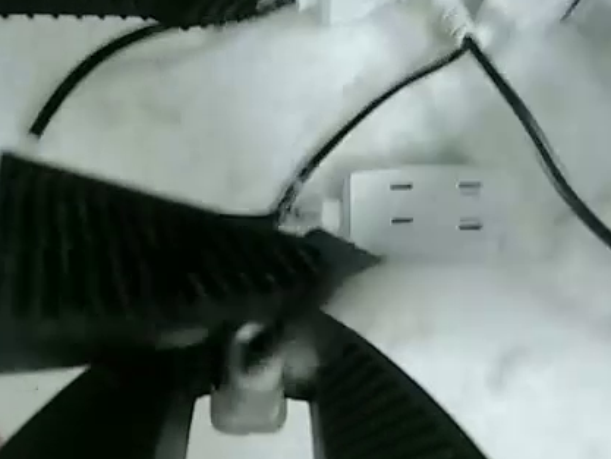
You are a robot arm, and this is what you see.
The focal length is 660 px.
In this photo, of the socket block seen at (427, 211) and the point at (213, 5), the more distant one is the socket block seen at (427, 211).
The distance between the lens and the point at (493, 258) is 228 millimetres.
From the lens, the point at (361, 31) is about 257 millimetres away.
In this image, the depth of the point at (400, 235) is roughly 231 millimetres.
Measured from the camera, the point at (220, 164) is 241 millimetres away.
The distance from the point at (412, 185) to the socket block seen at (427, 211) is 11 millimetres.
